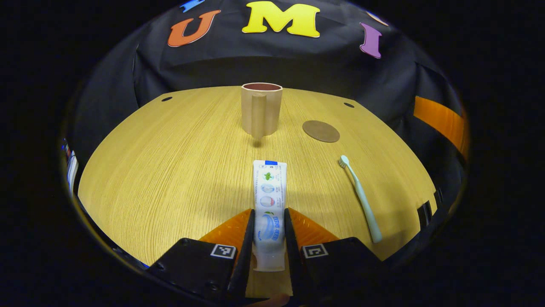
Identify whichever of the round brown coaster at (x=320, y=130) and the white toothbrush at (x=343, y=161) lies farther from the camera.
The round brown coaster
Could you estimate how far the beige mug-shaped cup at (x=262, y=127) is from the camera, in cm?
20.9 cm
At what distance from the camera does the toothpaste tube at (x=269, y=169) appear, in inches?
5.9 in
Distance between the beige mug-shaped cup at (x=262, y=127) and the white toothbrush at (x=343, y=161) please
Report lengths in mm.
147 mm
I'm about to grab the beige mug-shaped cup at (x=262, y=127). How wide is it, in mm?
66 mm
